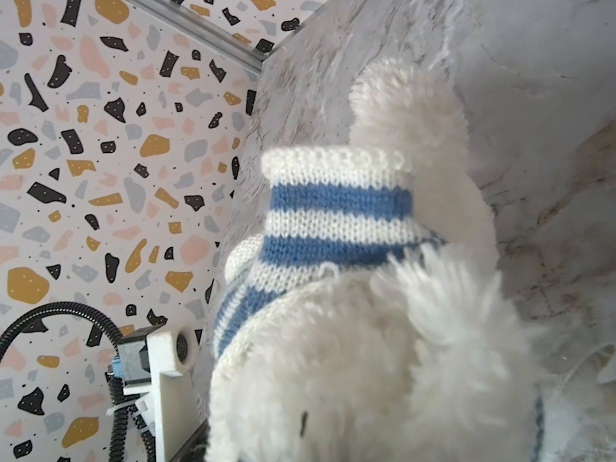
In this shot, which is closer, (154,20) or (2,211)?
(2,211)

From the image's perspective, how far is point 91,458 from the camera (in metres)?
0.675

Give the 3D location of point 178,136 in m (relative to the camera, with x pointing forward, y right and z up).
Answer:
(0.784, -0.266, 0.181)

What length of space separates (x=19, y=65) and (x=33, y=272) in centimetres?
33.5

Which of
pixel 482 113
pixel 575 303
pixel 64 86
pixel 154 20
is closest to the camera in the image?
pixel 575 303

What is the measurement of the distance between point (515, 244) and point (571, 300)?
0.051 metres

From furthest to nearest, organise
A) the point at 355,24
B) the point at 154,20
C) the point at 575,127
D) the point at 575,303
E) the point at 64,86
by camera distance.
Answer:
the point at 154,20 > the point at 64,86 > the point at 355,24 > the point at 575,127 > the point at 575,303

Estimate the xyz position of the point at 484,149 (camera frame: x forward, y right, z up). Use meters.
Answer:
(0.346, 0.145, 0.064)

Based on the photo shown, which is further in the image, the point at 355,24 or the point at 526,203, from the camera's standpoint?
the point at 355,24

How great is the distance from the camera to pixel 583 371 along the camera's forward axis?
253 millimetres

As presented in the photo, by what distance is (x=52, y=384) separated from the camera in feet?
2.119

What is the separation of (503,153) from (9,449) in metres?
0.800

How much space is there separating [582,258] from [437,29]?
27.2 centimetres

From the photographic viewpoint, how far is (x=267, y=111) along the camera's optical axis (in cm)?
74.6

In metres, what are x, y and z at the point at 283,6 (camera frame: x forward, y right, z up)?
(0.720, -0.048, 0.386)

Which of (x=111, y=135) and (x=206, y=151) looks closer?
(x=111, y=135)

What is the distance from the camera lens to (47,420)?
640 mm

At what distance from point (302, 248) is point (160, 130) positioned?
0.742m

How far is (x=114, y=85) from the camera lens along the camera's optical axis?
720 millimetres

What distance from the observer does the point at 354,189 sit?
113mm

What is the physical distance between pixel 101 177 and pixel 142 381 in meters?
0.548

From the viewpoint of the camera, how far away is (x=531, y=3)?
0.348 m

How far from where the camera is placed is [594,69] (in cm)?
29.3
